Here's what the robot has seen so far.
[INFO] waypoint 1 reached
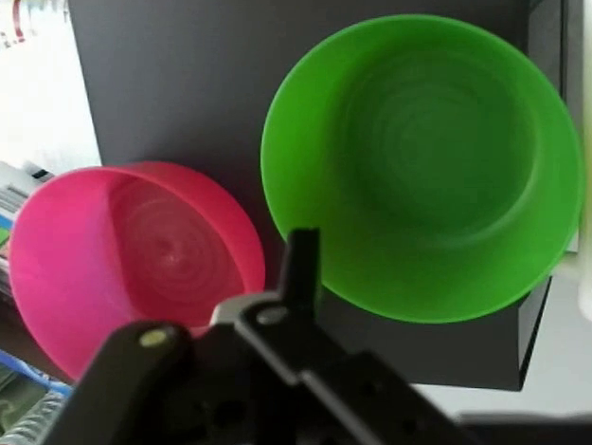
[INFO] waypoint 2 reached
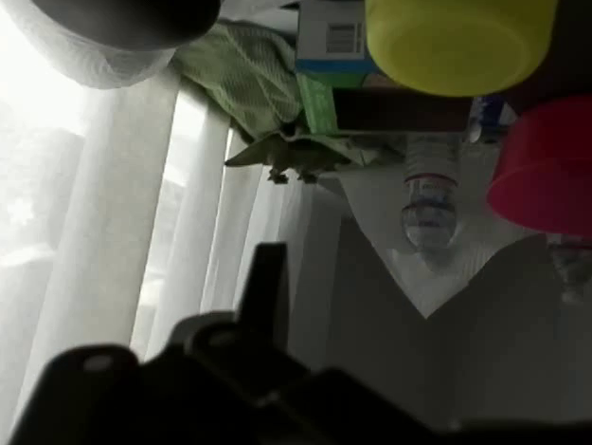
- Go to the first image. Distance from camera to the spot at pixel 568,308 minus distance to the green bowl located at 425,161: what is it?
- That's about 22.9 cm.
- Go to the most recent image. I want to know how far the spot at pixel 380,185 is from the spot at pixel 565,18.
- Roughly 52.4 cm in a straight line.
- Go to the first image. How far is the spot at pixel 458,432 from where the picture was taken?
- The camera is 8.5 cm from the spot at pixel 458,432.
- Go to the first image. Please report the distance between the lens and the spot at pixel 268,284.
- The spot at pixel 268,284 sits about 33.2 cm away.
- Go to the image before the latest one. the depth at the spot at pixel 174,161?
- 33.7 cm or so.
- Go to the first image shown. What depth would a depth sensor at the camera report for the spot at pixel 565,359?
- Depth: 53.8 cm.
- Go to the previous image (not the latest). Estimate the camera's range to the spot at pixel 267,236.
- I'd say 33.2 cm.
